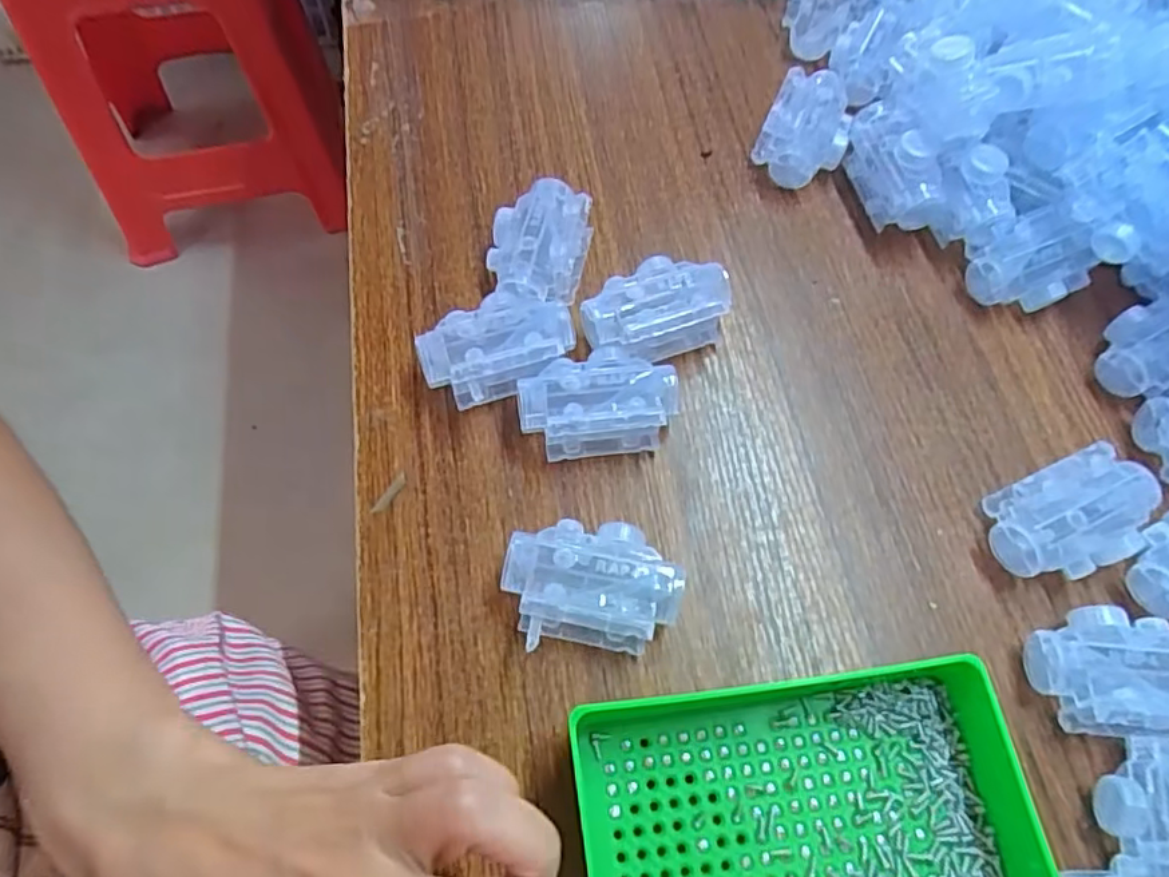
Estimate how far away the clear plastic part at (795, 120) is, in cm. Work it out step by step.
Edge pixels: (835, 72), (780, 187)
Actual size ≈ 7.1 cm
Size in pixels = √((835 − 780)² + (187 − 72)²) = 127 px
Focal length ≈ 740 px
Depth = focal length × actual size / size in pixels = 740 × 7.1 / 127 = 41.4 cm
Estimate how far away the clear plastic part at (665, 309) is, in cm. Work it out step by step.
Edge pixels: (584, 334), (731, 284)
Actual size ≈ 7.3 cm
Size in pixels = √((731 − 584)² + (334 − 284)²) = 155 px
Depth = focal length × actual size / size in pixels = 740 × 7.3 / 155 = 34.9 cm
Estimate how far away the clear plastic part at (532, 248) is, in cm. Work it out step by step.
Edge pixels: (553, 177), (528, 296)
Actual size ≈ 5.9 cm
Size in pixels = √((553 − 528)² + (296 − 177)²) = 122 px
Depth = focal length × actual size / size in pixels = 740 × 5.9 / 122 = 35.8 cm
